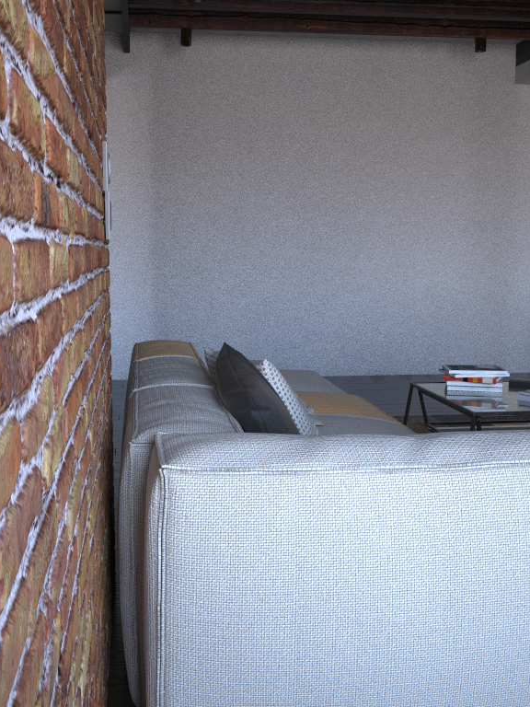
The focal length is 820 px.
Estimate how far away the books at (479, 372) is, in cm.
382.4
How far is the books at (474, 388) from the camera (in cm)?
383.5
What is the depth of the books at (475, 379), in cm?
380.7
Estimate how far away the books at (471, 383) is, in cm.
383.2
